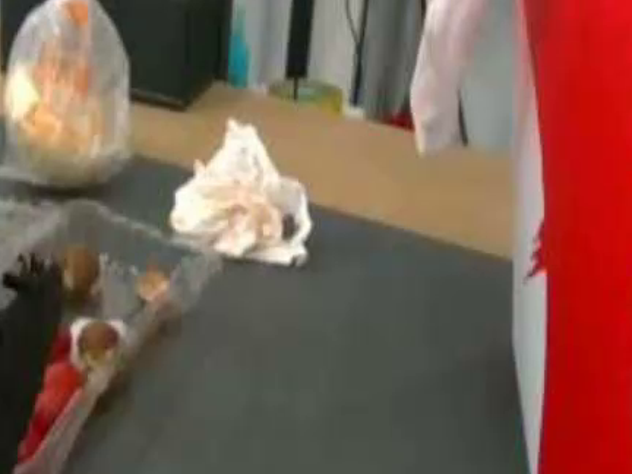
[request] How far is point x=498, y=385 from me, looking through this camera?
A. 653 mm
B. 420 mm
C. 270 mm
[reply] B
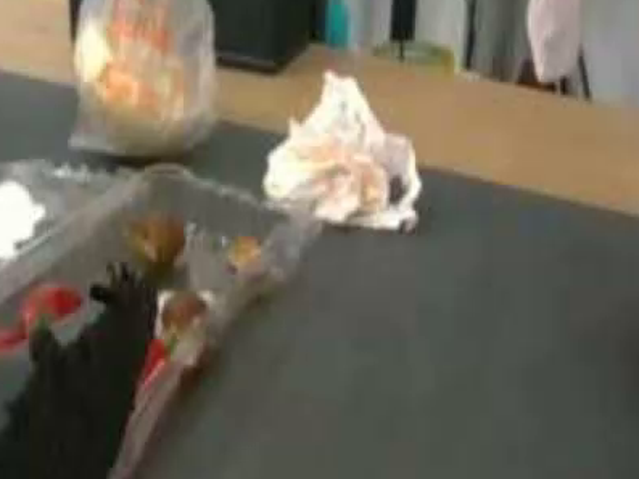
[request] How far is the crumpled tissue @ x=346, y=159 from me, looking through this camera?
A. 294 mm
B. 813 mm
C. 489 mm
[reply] C
